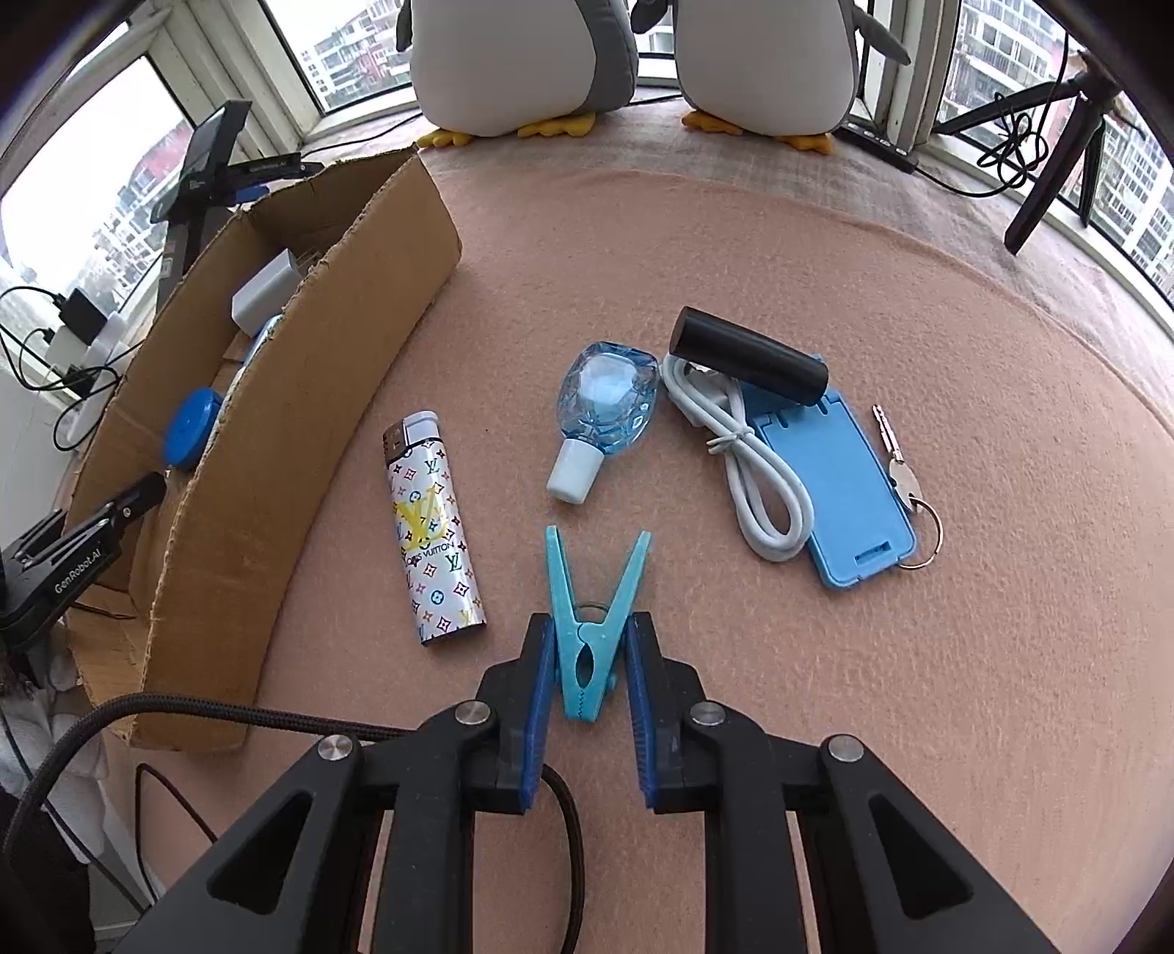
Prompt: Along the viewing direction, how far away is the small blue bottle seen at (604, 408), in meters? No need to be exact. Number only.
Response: 0.14

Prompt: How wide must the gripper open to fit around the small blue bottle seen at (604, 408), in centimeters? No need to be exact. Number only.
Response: 3

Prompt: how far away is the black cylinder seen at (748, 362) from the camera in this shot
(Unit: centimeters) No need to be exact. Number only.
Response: 13

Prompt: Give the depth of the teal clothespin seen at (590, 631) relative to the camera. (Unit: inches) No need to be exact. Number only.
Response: 4

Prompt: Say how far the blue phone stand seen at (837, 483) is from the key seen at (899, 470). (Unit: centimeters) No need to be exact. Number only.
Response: 3

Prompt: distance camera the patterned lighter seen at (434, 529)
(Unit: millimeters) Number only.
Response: 139

